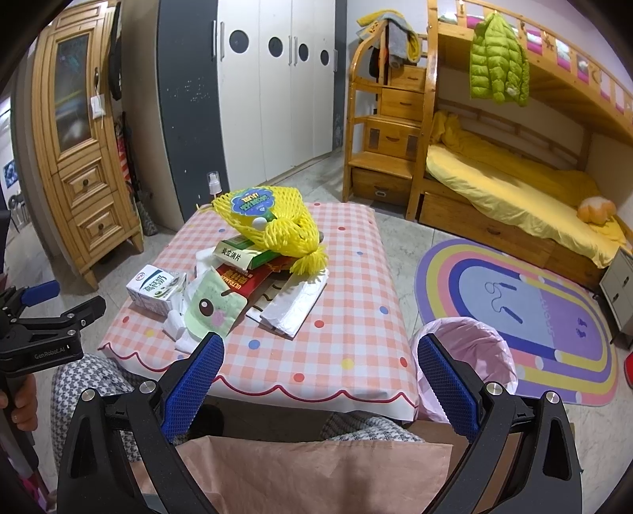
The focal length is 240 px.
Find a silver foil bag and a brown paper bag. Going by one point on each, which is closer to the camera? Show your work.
Silver foil bag: at (297, 303), depth ≈ 32.7 cm
Brown paper bag: at (317, 475), depth ≈ 14.7 cm
Compare the depths: 14.7 < 32.7
Closer: brown paper bag
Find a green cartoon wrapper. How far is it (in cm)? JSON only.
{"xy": [214, 307], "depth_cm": 30.3}
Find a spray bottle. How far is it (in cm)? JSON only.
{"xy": [215, 184], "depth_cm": 55.8}
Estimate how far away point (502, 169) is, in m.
1.56
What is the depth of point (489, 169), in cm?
140.2
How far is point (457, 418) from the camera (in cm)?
6.5
